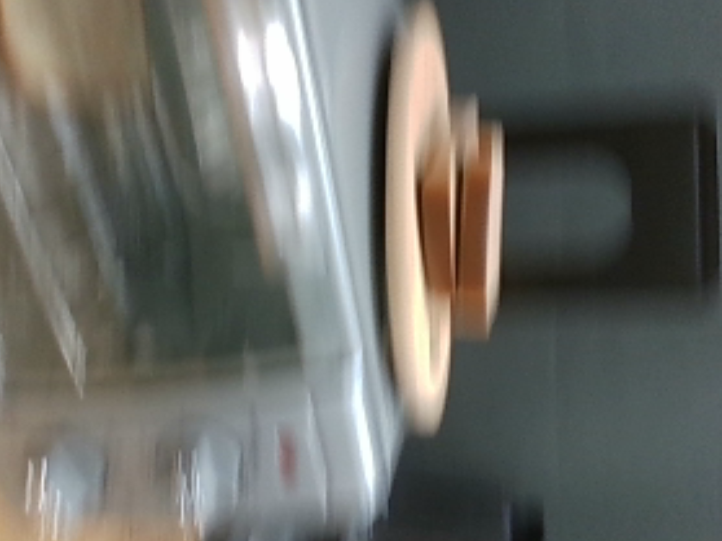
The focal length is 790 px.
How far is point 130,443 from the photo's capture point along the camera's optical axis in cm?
34.4

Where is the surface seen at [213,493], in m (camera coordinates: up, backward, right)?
(-0.095, -0.339, -0.063)

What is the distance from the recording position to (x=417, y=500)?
2.571 ft

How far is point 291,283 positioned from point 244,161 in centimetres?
5.1

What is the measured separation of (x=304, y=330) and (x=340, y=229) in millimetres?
47

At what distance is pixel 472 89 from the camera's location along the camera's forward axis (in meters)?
0.594

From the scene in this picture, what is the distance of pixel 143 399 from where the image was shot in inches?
13.07

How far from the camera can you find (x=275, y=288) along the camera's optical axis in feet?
1.051

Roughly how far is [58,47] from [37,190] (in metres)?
0.062

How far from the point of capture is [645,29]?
0.542 metres

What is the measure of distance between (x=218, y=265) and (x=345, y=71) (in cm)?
9.4

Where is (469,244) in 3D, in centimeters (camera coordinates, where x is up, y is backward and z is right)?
(1.1, -34.2, 4.7)

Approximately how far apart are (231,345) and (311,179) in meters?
0.088

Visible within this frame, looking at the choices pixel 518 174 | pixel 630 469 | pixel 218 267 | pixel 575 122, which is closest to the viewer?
pixel 218 267

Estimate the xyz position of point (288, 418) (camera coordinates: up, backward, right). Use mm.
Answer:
(-63, -336, -31)

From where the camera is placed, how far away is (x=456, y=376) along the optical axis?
0.704 metres

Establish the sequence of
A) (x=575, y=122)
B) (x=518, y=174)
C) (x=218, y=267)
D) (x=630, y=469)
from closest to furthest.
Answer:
(x=218, y=267), (x=575, y=122), (x=518, y=174), (x=630, y=469)

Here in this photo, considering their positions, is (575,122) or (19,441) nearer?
(19,441)

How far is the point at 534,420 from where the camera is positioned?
0.708 m

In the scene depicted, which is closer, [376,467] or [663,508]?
[376,467]

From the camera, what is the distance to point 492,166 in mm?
346

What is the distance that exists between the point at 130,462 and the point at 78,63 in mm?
169
